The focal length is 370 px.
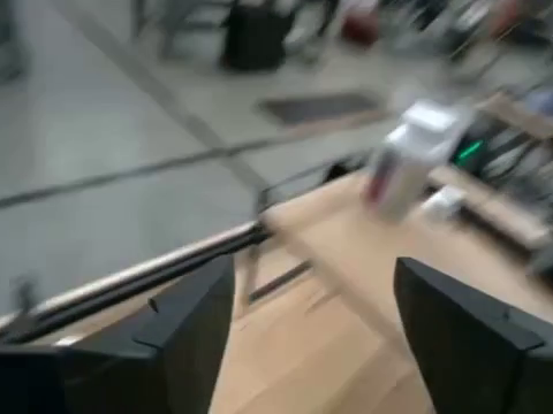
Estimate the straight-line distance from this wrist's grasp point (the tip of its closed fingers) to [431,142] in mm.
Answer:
350

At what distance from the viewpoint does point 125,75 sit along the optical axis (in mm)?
2932

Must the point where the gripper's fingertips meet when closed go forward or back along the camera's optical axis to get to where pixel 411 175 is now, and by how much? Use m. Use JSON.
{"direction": "forward", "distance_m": 0.313}

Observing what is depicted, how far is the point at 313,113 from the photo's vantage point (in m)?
3.184

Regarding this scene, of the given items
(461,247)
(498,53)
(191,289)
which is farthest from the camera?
(498,53)

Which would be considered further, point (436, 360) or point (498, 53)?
point (498, 53)

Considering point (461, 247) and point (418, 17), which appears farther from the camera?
point (418, 17)

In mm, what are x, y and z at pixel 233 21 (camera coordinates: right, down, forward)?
(-373, -1617, 3250)

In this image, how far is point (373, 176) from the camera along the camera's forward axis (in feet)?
1.507

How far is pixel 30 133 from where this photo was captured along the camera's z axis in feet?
6.918

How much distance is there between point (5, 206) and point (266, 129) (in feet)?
5.497

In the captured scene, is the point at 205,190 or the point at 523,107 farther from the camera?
the point at 205,190

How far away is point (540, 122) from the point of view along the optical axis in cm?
151.5

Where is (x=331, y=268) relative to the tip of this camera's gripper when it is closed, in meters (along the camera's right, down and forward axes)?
(0.042, 0.043, 0.268)

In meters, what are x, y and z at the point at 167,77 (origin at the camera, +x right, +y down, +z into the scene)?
(-0.886, -1.057, 3.069)

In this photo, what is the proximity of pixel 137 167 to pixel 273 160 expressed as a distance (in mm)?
845

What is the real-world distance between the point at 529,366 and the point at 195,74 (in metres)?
3.473

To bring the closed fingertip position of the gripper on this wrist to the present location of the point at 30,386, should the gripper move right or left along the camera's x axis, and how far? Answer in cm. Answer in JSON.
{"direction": "left", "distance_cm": 3.6}

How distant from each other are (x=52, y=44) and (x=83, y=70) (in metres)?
0.484

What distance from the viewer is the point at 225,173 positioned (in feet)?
7.349

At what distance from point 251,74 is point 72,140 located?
6.191 ft

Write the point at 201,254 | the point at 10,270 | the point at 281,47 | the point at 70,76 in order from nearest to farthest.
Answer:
the point at 201,254 < the point at 10,270 < the point at 70,76 < the point at 281,47

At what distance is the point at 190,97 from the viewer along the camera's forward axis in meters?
2.895

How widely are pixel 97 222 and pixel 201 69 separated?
6.871ft

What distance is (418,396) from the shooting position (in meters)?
0.444

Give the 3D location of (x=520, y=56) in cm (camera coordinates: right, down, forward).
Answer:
(315.6, -194.7, 469.5)

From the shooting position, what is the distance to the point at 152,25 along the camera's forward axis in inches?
143.69
